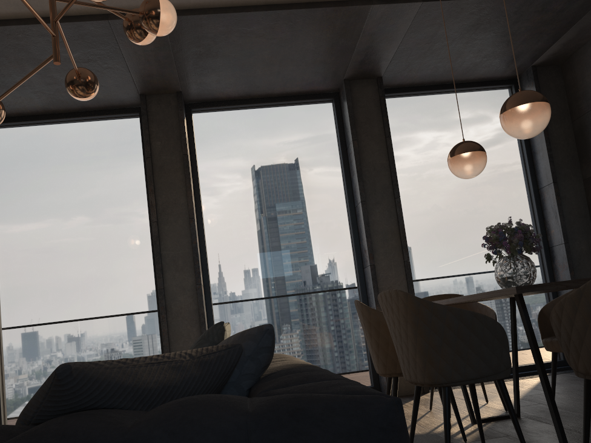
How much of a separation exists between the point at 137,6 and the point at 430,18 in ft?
7.34

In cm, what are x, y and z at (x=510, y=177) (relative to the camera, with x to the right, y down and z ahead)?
(220, -45, 553)

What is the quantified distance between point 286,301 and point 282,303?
0.04 metres

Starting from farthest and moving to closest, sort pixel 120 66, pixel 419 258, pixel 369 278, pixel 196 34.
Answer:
pixel 419 258, pixel 369 278, pixel 120 66, pixel 196 34

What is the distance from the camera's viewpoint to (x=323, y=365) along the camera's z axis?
494 centimetres

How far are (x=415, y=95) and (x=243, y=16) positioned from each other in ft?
7.44

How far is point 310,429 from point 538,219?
17.0 feet

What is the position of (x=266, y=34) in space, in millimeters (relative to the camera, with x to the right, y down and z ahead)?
(-225, -1453, 4319)

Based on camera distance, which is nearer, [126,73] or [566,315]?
[566,315]

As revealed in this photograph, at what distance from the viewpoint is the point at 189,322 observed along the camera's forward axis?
464 cm

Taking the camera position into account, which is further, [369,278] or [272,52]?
[369,278]

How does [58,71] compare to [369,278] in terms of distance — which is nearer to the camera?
[58,71]

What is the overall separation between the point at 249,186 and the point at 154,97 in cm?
119

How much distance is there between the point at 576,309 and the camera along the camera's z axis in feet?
6.38

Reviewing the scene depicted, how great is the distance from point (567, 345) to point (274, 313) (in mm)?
3226

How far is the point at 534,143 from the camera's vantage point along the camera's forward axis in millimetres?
5512

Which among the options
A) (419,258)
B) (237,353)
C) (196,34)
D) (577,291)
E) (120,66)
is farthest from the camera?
(419,258)

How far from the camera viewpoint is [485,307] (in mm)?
3817

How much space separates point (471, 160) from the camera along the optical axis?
3.32 metres

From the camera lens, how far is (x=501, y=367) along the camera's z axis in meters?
2.29

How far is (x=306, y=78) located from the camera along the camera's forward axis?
202 inches

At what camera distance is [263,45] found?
4.47 meters

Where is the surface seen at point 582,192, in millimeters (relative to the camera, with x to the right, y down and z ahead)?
(2801, -277, 5280)
